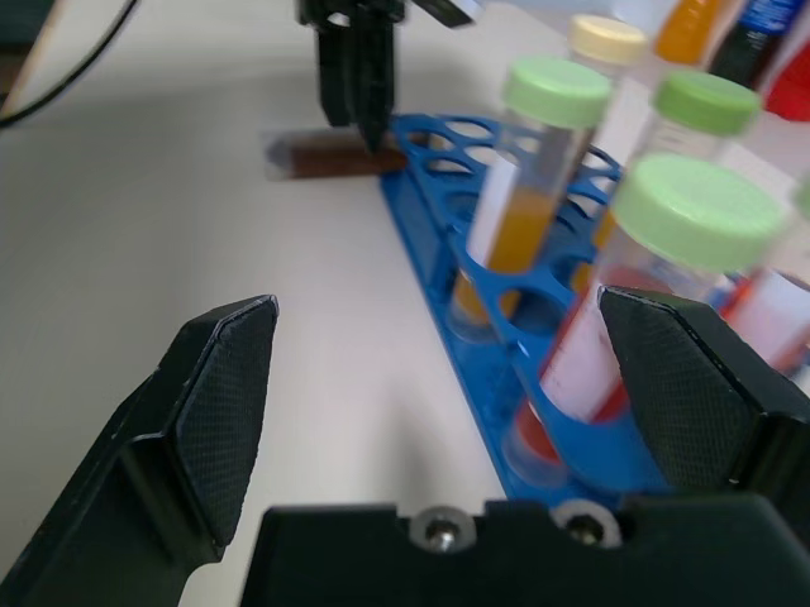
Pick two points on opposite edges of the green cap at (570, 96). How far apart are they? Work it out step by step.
True size ≈ 3.2 cm
Endpoints: (508, 76), (605, 108)
Size in the image = √((605 - 508)² + (108 - 76)²) = 102 px
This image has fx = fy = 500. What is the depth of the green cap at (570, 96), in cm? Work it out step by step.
Depth = focal length × true size / size in the image = 500 × 3.2 / 102 = 15.7 cm
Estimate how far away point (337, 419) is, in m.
0.182
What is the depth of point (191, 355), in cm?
7.0
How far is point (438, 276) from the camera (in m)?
0.225
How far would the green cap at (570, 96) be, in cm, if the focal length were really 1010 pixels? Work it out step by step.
Depth = focal length × true size / size in the image = 1010 × 3.2 / 102 = 31.7 cm
